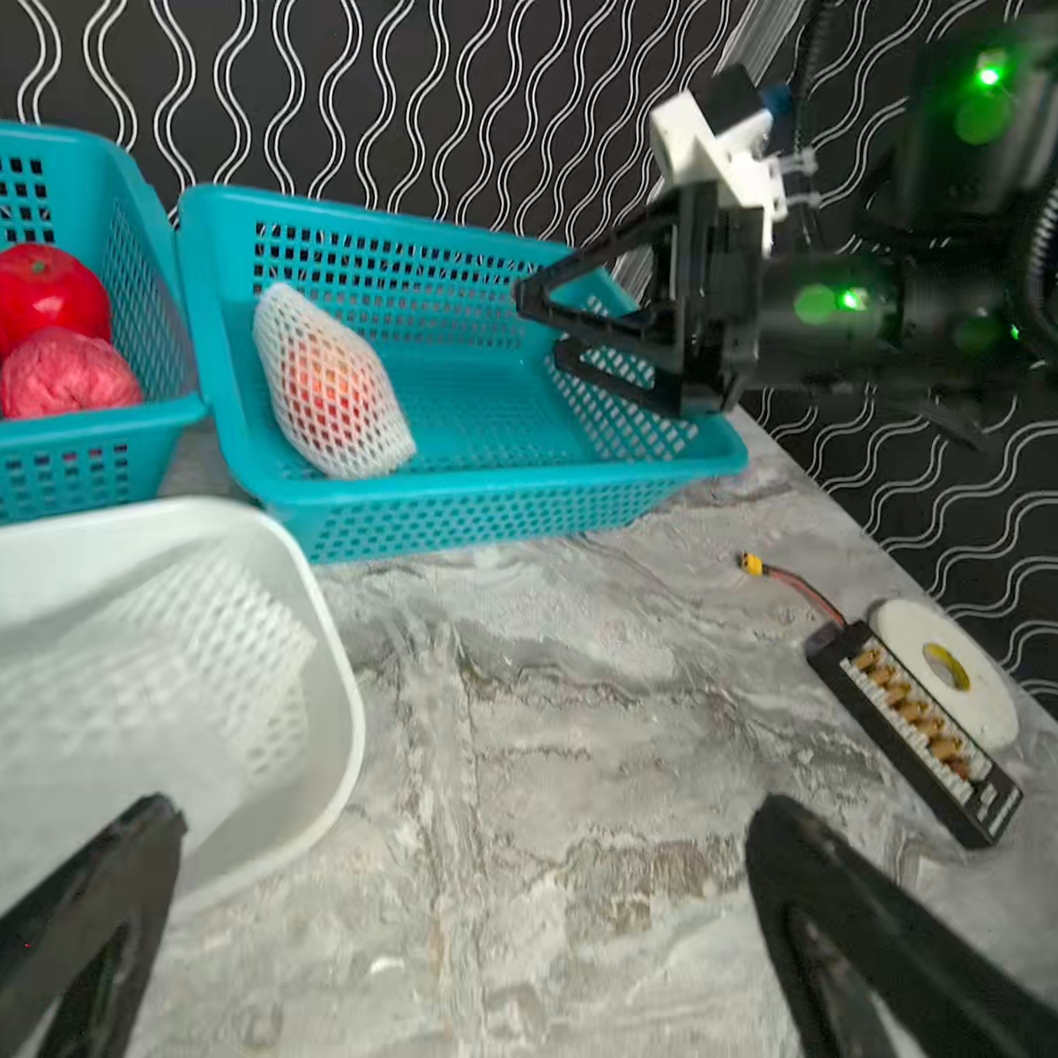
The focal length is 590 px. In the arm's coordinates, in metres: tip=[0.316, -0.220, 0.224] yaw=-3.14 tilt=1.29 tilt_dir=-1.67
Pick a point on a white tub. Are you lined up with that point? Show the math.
White tub: pixel (345, 706)
Spot straight below the gripper: (293, 1021)
Error right in the picture ≈ -0.006 m, after correcting for the viewing angle (in raw pixels, the point is right of the landing spot)
Error up in the picture ≈ 0.092 m
Picture right, in the arm's axes = (cos(yaw), sin(yaw)) = (cos(-3.14), sin(-3.14)) = (-1.000, -0.002)
Picture up, in the arm's axes = (-sin(yaw), cos(yaw)) = (0.002, -1.000)
Move = error right * picture right + error up * picture up = -0.006 * (-1.000, -0.002) + 0.092 * (0.002, -1.000) = (0.006, -0.092) m
New position = tip + move = (0.316, -0.220) + (0.006, -0.092) = (0.322, -0.312) m
Distance to move = sqrt(0.006^2 + (-0.092)^2) = 0.092 m
Lined up (within 0.02 m)? 0.092 >= 0.02, so no
